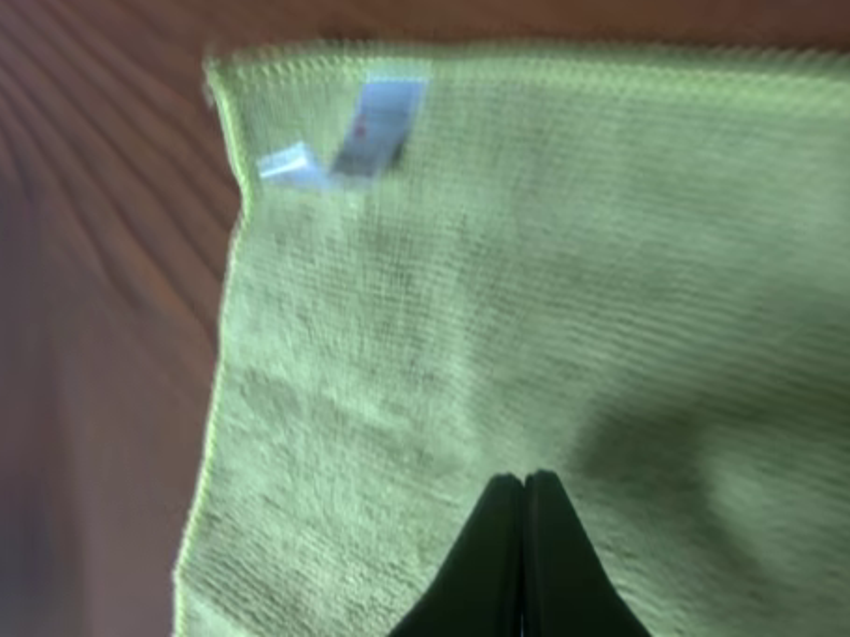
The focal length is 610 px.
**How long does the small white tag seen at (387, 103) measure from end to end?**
approximately 0.9 inches

